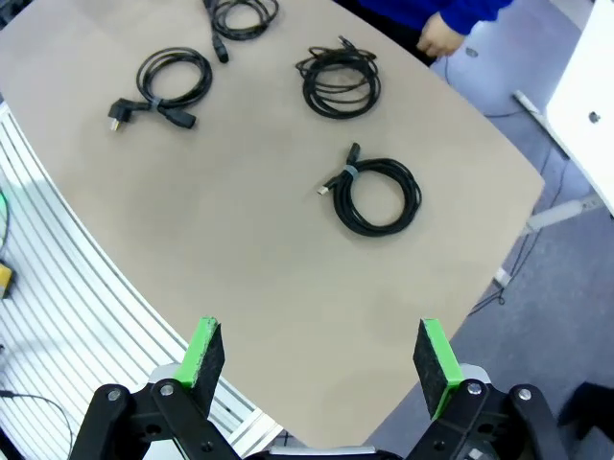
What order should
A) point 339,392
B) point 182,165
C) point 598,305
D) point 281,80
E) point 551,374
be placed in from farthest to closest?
point 598,305 → point 551,374 → point 281,80 → point 182,165 → point 339,392

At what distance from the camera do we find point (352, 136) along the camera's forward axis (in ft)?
1.673

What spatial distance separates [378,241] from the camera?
0.481m

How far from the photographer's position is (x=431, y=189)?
505mm

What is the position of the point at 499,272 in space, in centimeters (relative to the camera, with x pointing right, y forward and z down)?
(88.9, 142.6, 15.7)

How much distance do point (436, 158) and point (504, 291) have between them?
1246mm

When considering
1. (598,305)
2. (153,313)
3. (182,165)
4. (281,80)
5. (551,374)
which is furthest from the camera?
(598,305)

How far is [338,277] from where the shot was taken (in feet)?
1.533

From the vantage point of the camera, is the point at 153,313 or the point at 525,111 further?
the point at 525,111

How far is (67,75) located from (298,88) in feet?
1.477

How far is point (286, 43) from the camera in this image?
1.761ft

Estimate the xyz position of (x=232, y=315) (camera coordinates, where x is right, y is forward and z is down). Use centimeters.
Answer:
(-9.8, 44.6, 10.2)

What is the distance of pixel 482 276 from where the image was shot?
485mm

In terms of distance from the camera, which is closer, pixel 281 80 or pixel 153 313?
pixel 281 80

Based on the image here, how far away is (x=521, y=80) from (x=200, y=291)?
7.244 feet

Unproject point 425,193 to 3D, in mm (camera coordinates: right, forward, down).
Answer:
(180, 503, -69)

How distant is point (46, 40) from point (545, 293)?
7.074 ft

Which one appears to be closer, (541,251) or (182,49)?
(182,49)

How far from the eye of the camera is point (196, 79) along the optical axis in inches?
20.06

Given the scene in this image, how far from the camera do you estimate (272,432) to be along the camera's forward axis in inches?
21.71

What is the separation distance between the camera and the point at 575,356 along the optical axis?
1.413 m

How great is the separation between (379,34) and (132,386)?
796 mm

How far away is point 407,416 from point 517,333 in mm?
666
